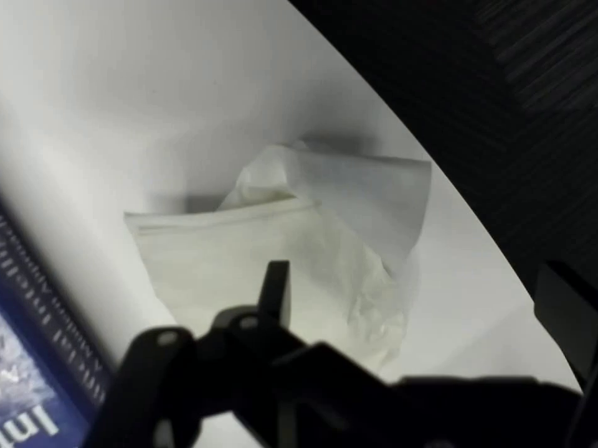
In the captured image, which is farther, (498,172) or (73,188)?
(498,172)

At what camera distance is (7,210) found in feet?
0.74

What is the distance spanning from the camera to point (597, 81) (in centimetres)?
110.9

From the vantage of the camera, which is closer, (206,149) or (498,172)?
(206,149)

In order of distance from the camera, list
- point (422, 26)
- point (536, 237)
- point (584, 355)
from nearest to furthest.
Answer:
point (584, 355) → point (422, 26) → point (536, 237)

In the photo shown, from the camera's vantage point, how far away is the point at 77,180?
23.0 cm

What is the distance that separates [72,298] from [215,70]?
0.448ft

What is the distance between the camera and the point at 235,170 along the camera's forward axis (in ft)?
0.80

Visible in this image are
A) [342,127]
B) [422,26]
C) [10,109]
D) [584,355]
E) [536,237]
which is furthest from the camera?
[536,237]

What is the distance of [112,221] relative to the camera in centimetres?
23.7

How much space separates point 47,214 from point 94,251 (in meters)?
0.03

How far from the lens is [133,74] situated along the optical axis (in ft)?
0.74

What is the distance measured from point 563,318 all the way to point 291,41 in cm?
18.3

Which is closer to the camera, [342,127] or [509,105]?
[342,127]

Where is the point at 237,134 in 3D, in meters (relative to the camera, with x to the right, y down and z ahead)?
(-0.032, -0.047, 0.241)

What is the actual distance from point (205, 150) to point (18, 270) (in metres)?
0.10

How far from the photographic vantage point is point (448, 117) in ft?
3.50

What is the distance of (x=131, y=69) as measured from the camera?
22.5 cm

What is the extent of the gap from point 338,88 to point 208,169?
8.2 centimetres

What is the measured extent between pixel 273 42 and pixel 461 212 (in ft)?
0.49

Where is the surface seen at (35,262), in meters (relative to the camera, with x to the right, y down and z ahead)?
(-0.127, 0.018, 0.228)

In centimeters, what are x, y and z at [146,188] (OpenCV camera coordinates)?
(-7.7, -1.8, 23.7)

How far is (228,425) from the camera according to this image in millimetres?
269
